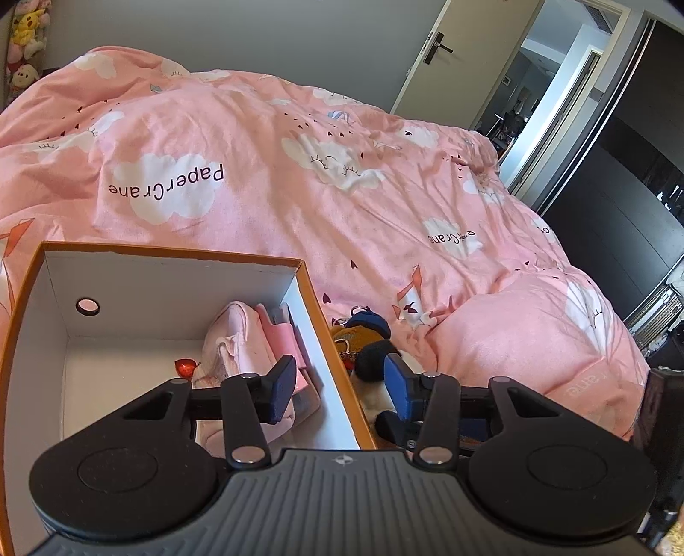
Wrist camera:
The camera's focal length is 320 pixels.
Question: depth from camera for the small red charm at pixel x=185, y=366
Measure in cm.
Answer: 24.9 centimeters

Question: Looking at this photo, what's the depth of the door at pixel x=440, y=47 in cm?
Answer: 159.9 centimeters

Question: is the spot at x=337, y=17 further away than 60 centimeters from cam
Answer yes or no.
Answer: yes

